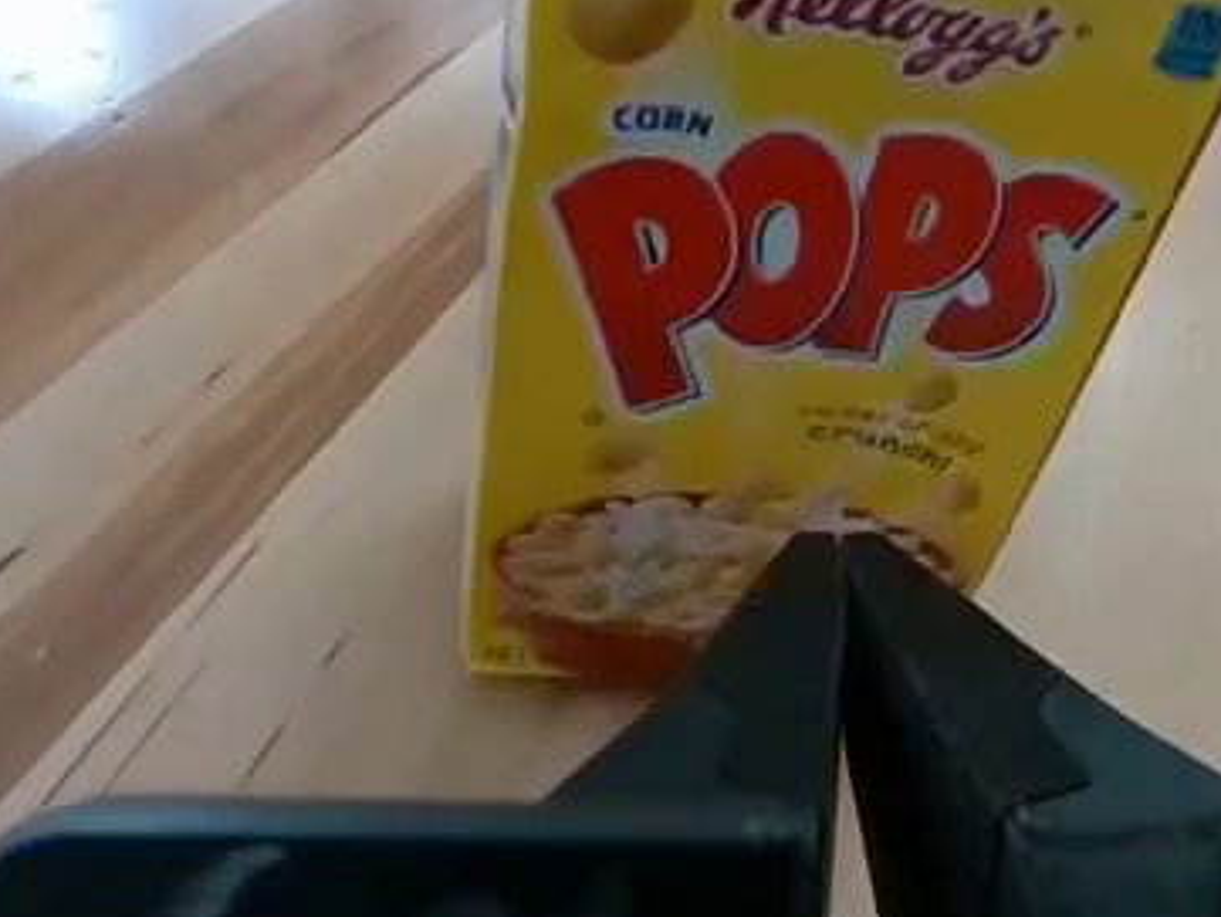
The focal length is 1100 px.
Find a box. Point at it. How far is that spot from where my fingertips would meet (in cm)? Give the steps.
Where the fingertips would meet: pixel (849, 587), depth: about 11.0 cm
Box: pixel (894, 8), depth: about 9.6 cm
Ahead = object depth - fingertip depth = 9.6 - 11.0 = -1.4 cm
Right of the fingertips: about 0.3 cm
Down from the fingertips: about -5.3 cm
Straight-line distance = sqrt(ahead^2 + right^2 + down^2) = sqrt((-1.4)^2 + 0.3^2 + (-5.3)^2) = 5.5 cm
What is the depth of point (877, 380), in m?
0.12
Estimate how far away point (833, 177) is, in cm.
10.7
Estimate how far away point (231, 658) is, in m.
0.16
